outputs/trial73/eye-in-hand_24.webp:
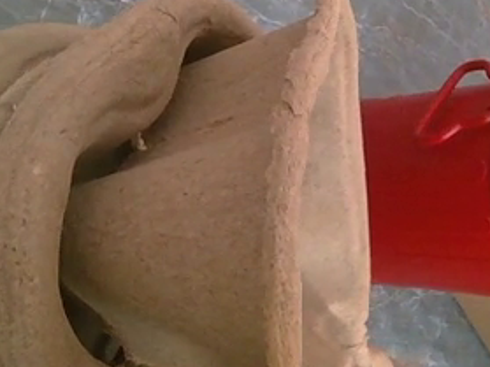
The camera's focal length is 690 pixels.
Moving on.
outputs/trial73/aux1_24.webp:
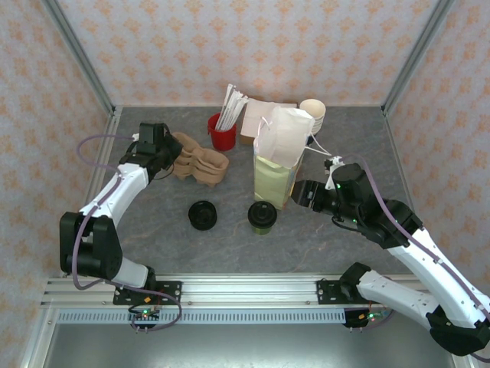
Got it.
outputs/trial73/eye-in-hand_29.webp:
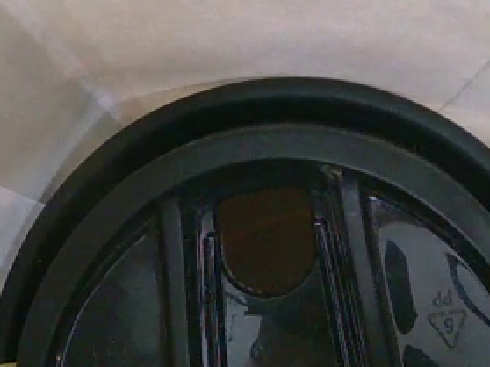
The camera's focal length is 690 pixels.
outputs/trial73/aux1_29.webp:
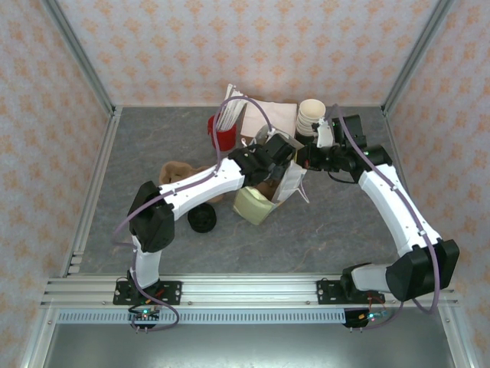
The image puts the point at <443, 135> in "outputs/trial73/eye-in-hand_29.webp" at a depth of ten centimetres.
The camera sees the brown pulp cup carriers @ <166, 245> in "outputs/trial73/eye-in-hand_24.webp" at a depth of ten centimetres.
